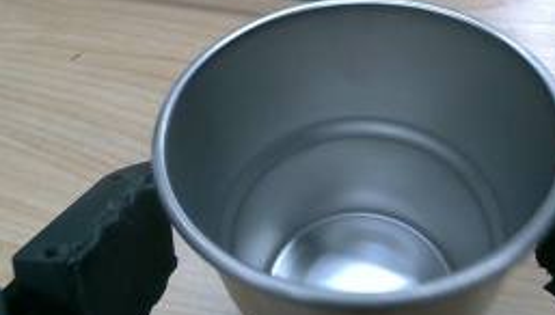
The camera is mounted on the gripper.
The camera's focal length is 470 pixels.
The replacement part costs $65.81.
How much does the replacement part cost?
$65.81
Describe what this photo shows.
A silver metal cup is seen from above at an angle, with its shiny inside and rounded rim in view. Dark gripper fingers with rough edges are on either side of it. Behind them is a light surface with a wood grain.
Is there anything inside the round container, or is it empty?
It looks empty.
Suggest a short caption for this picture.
Metal cup between dark gripper fingers
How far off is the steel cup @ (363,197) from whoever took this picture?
~13.5 centimetres
